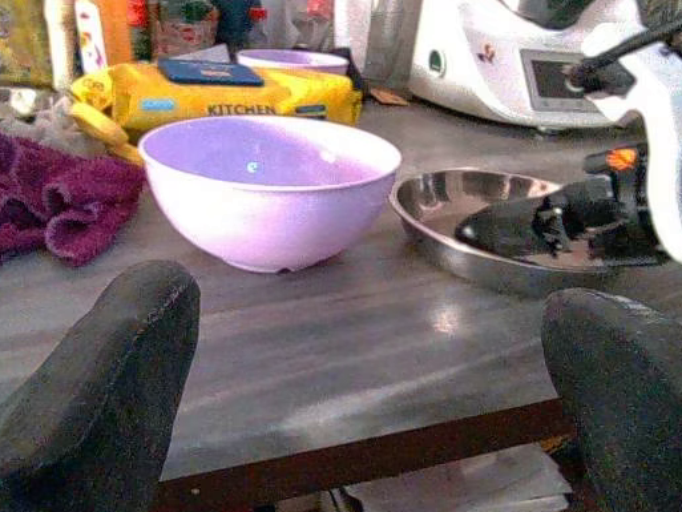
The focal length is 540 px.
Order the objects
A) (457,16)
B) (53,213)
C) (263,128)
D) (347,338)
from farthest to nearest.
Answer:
(457,16)
(263,128)
(53,213)
(347,338)

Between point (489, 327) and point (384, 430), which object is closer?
point (384, 430)

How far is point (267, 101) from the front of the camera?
497mm

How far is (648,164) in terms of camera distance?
0.817 feet

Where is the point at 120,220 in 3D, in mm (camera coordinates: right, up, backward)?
(-129, 21, -315)

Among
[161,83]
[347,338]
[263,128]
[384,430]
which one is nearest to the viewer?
[384,430]

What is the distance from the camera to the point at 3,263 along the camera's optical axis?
0.920ft

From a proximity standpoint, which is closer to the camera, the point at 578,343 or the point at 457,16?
the point at 578,343

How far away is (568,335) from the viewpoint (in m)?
0.097

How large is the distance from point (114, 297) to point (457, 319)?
20.8cm

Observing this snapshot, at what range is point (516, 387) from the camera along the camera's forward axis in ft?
0.772

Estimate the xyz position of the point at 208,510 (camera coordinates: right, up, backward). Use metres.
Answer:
(-0.051, -0.097, -0.203)

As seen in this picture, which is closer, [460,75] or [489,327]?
[489,327]

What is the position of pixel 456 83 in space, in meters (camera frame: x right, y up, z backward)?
(0.143, 0.214, -0.672)

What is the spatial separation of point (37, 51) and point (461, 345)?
618 mm

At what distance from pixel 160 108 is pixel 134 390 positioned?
41.8cm

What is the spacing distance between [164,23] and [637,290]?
55.7cm

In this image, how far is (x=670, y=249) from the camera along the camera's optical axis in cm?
24.5

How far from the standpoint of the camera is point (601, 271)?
28.2cm

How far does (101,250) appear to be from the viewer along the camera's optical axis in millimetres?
297

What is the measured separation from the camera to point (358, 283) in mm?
292
